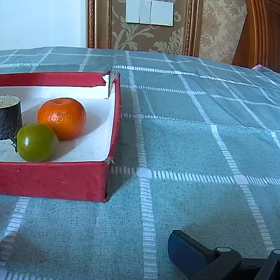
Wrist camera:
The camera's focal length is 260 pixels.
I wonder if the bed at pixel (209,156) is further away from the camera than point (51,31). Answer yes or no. No.
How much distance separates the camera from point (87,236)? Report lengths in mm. Roughly 151 mm.
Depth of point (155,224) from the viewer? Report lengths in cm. Roughly 16.7 cm.
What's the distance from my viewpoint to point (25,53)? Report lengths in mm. Roughly 549 mm.
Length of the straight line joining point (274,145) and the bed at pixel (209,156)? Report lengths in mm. Roughly 110 mm.
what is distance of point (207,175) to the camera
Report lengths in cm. Roughly 22.2 cm.
